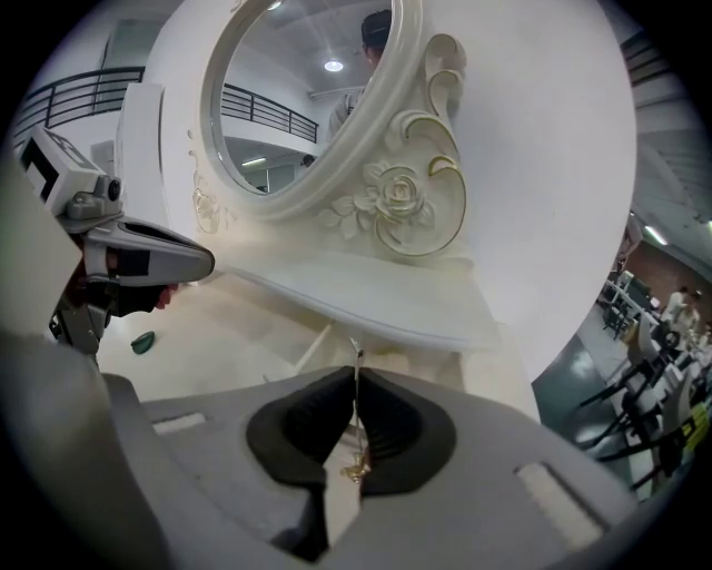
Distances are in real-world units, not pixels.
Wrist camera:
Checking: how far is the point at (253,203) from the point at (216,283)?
23.0 cm or so.
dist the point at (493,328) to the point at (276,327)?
~28.0 cm
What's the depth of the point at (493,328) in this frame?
Close to 12.8 cm.
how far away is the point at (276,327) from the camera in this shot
The depth is 24.6 cm.
